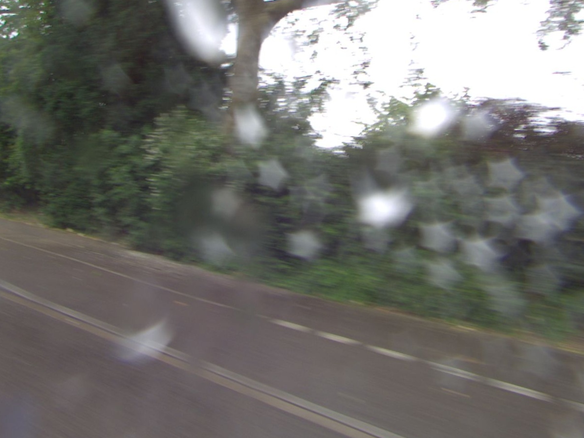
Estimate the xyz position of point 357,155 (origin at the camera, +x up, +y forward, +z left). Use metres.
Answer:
(1.23, 9.61, -1.29)

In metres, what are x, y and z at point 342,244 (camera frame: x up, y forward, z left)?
(-0.48, 9.60, -1.00)

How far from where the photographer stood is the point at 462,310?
7.86m

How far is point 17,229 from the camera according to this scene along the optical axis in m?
12.1

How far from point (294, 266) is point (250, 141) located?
2.68 metres

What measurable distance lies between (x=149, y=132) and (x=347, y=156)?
5098 mm

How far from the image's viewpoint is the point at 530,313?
25.4 feet

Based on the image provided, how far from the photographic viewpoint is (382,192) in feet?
31.5

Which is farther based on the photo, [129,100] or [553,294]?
[129,100]

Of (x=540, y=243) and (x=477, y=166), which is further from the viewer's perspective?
(x=477, y=166)

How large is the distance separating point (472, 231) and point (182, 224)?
594cm

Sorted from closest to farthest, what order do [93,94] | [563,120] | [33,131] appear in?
1. [563,120]
2. [93,94]
3. [33,131]

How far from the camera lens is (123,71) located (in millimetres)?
11143

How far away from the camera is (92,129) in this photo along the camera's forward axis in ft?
42.3

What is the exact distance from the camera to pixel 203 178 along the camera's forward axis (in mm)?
9894

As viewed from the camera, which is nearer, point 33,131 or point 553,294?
point 553,294

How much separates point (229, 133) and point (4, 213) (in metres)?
10.1

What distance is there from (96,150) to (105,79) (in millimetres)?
1693

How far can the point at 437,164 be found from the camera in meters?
9.17

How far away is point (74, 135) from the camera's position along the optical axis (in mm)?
13321

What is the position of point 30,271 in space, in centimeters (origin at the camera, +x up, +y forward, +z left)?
(-80, 767, 420)

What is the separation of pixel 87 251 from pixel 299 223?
15.4 feet

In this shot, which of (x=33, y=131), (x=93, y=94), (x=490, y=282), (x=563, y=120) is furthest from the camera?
(x=33, y=131)
